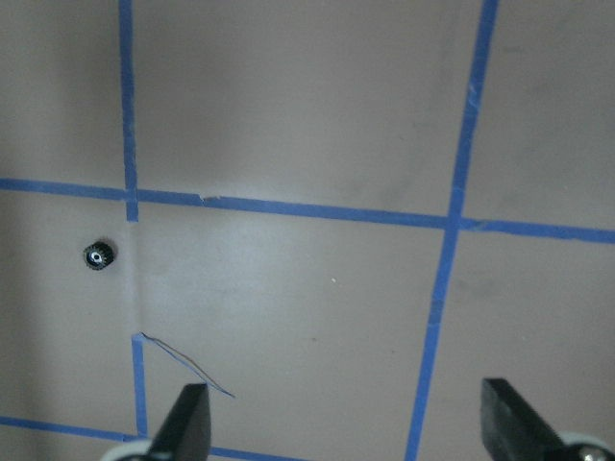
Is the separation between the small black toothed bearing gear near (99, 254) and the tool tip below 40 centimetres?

Yep

